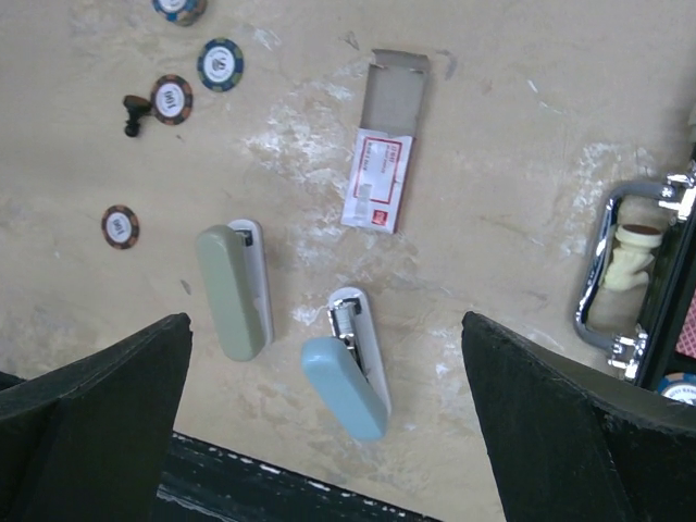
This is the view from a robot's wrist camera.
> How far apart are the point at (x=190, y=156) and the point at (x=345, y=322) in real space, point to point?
18.7 cm
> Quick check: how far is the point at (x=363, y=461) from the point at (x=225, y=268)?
19.2 cm
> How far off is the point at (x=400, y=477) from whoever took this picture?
37.2 cm
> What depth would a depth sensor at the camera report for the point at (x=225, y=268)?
33.0 cm
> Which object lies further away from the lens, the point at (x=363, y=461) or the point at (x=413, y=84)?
the point at (x=363, y=461)
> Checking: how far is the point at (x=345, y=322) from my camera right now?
33.8 cm
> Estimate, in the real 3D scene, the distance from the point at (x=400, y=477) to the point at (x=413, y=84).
29.6 cm
